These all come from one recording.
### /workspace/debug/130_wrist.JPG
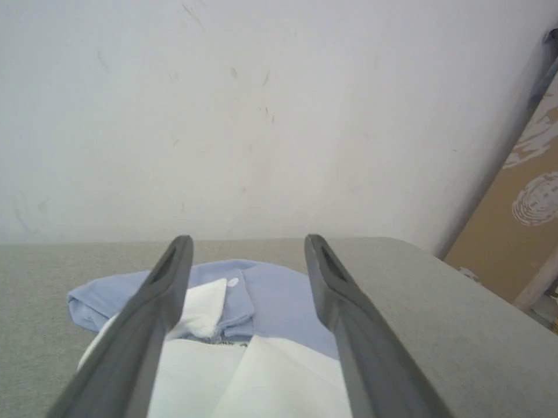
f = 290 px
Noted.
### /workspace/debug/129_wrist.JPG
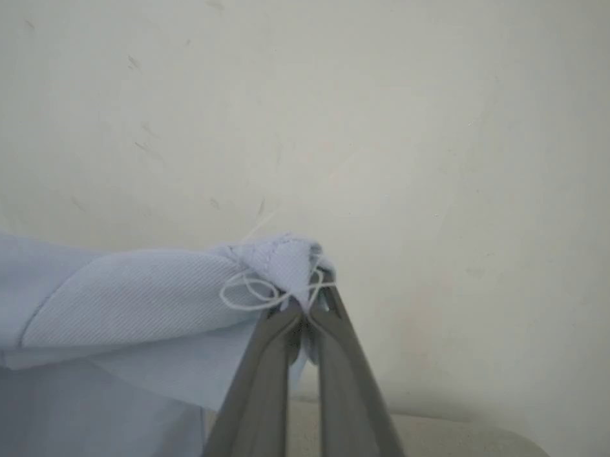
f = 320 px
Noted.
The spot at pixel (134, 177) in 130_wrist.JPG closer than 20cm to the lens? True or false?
false

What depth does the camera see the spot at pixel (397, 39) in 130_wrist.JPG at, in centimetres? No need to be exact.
60cm

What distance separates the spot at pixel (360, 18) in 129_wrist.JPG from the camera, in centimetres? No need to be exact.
30cm

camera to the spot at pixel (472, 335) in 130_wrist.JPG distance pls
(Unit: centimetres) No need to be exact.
38cm

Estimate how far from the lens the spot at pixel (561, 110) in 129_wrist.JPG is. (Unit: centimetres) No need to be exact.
32cm

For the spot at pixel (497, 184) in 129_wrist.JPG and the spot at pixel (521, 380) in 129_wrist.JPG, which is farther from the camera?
the spot at pixel (521, 380) in 129_wrist.JPG

